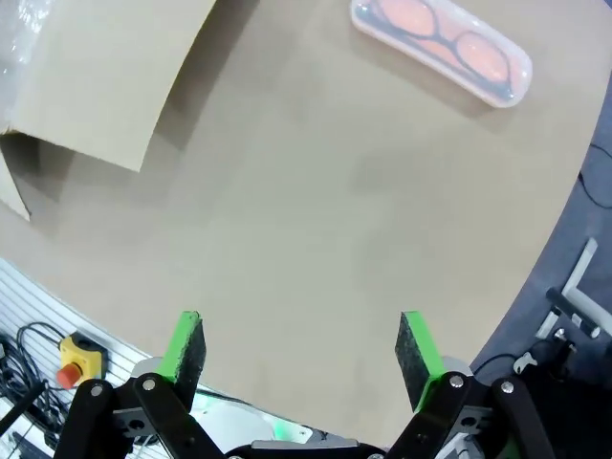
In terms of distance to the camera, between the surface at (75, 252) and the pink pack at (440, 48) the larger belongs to the surface at (75, 252).
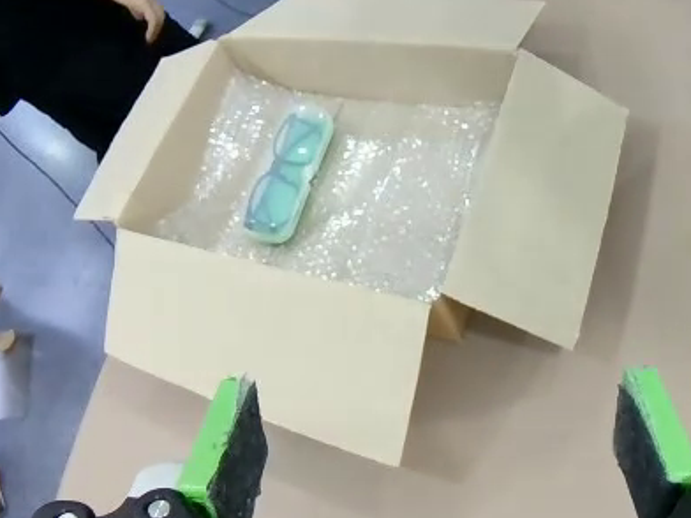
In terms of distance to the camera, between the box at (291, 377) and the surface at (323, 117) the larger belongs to the surface at (323, 117).
